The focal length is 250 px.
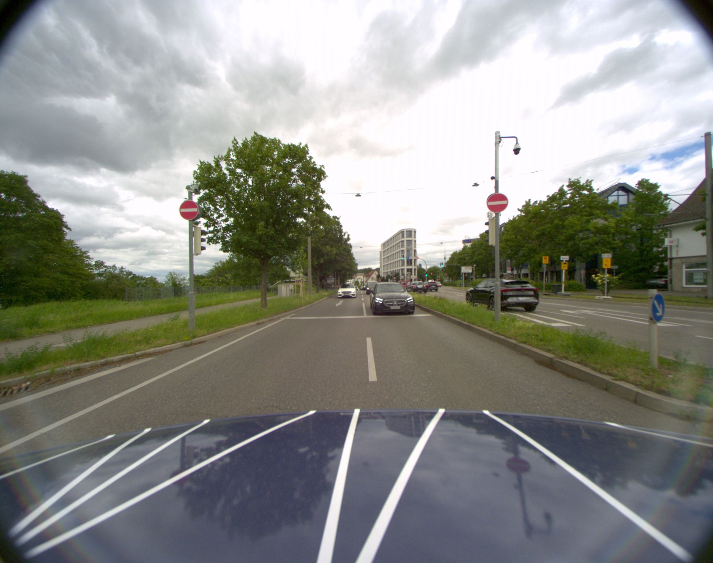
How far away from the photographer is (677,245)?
22791 mm

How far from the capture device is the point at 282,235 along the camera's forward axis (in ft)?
45.6

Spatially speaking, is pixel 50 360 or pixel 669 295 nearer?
pixel 50 360

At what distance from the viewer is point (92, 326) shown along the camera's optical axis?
9272 mm

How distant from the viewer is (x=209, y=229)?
11.7m

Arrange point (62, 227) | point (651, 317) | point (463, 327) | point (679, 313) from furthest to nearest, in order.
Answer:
point (62, 227) > point (679, 313) > point (463, 327) > point (651, 317)

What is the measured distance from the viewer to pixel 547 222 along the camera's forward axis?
108ft

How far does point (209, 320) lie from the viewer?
925 cm

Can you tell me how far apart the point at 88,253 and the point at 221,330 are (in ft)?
156

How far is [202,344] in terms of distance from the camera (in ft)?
22.3

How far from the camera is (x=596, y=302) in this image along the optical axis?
50.4 feet

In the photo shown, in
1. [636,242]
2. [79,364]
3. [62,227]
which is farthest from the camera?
[636,242]

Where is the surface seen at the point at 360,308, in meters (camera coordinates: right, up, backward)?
(0.18, -1.52, -15.69)

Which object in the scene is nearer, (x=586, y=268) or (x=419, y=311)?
(x=419, y=311)

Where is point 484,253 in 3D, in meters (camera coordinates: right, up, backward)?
(30.56, 7.43, -60.36)

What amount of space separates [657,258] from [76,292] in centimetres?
7636

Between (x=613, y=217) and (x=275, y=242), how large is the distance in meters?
37.4

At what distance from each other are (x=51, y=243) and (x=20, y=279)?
3795 mm

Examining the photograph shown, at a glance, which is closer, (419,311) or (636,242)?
(419,311)

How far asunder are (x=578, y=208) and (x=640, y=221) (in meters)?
7.32

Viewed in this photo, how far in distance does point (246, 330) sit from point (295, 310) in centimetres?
526

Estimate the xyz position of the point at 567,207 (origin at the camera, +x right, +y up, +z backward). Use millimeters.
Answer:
(26414, 9623, -31589)

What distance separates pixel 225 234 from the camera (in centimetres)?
1156
